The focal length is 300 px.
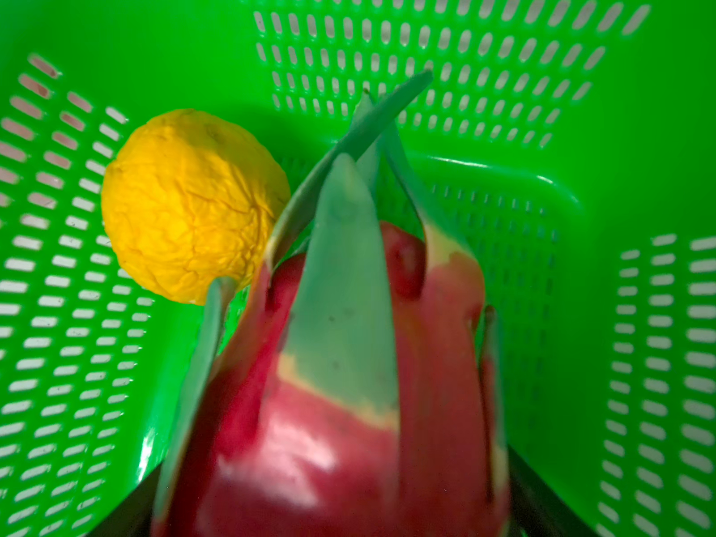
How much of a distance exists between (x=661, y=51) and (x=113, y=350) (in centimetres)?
22.8

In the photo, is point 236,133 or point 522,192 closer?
point 236,133

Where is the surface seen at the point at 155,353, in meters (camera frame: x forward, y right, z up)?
(0.148, -0.104, -0.040)

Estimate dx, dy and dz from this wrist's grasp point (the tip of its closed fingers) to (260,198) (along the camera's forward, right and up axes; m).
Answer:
(0.014, -0.030, 0.073)

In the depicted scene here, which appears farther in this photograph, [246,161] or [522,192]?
[522,192]

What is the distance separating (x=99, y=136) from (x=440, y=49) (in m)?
0.14

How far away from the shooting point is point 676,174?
113mm

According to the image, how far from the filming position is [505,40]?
0.352 ft

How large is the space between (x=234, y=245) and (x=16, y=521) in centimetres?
13.1

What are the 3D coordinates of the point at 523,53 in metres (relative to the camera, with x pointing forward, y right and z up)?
(0.110, 0.058, 0.072)

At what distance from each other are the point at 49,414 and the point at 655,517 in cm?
22.2

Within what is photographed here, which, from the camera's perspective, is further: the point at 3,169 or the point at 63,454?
the point at 63,454

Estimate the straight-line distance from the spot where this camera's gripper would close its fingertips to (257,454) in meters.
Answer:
0.05

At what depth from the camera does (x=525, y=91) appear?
0.401 ft

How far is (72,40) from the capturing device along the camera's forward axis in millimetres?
97

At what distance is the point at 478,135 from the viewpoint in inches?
5.69

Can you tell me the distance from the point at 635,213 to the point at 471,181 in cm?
6.6

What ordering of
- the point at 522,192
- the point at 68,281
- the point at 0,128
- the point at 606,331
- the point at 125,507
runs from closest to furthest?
the point at 125,507, the point at 0,128, the point at 68,281, the point at 606,331, the point at 522,192

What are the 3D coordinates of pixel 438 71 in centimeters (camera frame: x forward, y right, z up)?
(12.2, 3.2, 7.4)

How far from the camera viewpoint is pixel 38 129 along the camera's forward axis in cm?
9.5

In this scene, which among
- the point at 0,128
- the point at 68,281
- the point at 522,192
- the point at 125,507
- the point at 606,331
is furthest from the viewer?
the point at 522,192

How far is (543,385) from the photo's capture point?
0.476 feet

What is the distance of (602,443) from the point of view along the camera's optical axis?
127mm

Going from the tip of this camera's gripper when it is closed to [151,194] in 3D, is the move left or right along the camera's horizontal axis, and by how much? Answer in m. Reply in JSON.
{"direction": "left", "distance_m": 0.061}

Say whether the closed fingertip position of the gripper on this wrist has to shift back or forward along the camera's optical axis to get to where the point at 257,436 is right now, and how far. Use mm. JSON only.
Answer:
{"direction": "back", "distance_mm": 41}

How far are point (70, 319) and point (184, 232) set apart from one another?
67 millimetres

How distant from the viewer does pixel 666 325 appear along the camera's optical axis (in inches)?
4.54
